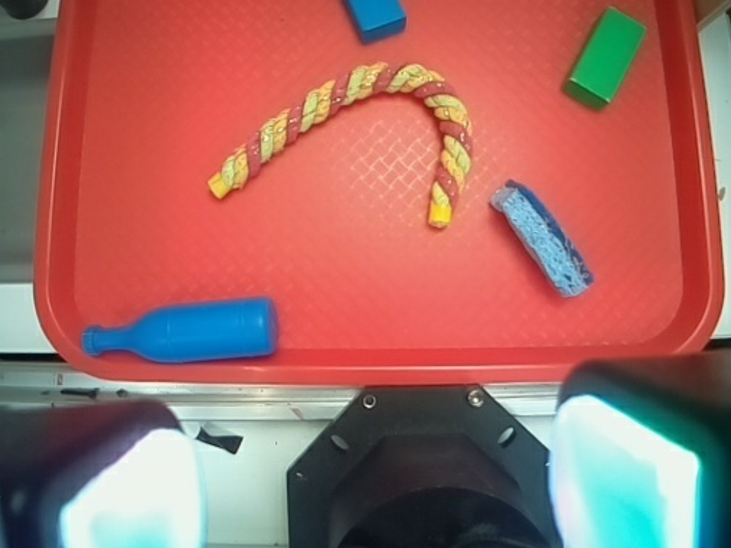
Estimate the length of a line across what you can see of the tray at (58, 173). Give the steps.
True size ~ 41.6 cm
Opposite edges: (45, 145), (710, 145)
Apparent size = 710 - 45 = 665 px
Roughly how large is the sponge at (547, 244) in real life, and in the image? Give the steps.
True size ~ 7.4 cm
Opposite edges: (505, 186), (583, 292)
Apparent size = sqrt((583 - 505)**2 + (292 - 186)**2) = 132 px
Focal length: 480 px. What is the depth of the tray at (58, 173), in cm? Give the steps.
Depth = focal length * true size / apparent size = 480 * 41.6 / 665 = 30.0 cm
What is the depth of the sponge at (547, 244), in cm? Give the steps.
Depth = focal length * true size / apparent size = 480 * 7.4 / 132 = 26.9 cm
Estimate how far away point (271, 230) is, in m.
0.295
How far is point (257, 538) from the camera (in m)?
0.285
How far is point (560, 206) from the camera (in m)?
0.294
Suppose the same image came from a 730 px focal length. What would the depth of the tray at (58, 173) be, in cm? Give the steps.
Depth = focal length * true size / apparent size = 730 * 41.6 / 665 = 45.7 cm
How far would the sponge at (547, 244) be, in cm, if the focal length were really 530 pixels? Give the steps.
Depth = focal length * true size / apparent size = 530 * 7.4 / 132 = 29.7 cm
